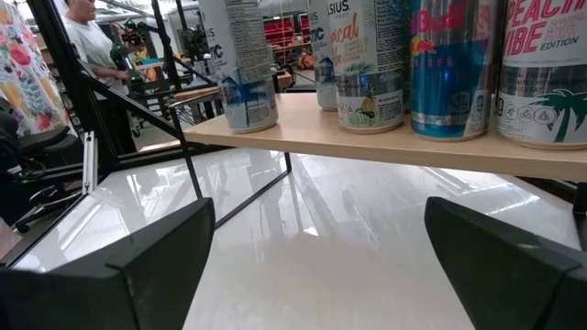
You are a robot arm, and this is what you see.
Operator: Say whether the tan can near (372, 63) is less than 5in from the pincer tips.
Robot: No.
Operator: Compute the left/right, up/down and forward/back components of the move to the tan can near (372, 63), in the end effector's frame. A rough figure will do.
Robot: Right by 2in / up by 2in / forward by 6in.
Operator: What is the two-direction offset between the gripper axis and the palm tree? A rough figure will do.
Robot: Right by 6in / up by 1in.
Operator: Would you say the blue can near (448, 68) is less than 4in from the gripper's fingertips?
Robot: No.
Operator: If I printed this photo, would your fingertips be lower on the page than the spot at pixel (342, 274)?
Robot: No.
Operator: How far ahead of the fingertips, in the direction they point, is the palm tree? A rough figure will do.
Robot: 3in.
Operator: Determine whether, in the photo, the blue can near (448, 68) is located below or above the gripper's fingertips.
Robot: Above.
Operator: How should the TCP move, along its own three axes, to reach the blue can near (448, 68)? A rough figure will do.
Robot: Right by 4in / up by 2in / forward by 4in.
